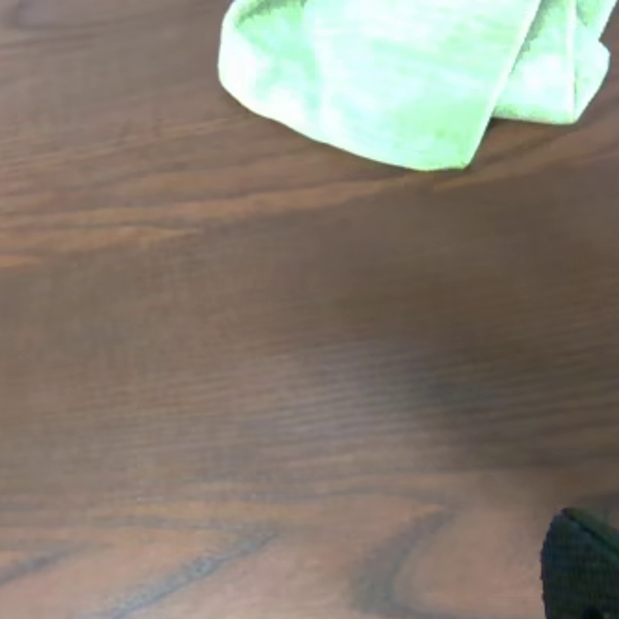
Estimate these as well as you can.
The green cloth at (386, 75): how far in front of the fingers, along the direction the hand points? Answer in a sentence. Projected onto the approach axis, the distance from the fingertips to the green cloth at (386, 75) comes to 32.0 centimeters.
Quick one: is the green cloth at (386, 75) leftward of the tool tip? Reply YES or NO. NO.
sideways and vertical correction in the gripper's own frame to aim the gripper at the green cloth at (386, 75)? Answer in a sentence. The alignment correction needed for the green cloth at (386, 75) in the gripper's frame is 7.9 centimeters to the right and 6.2 centimeters up.
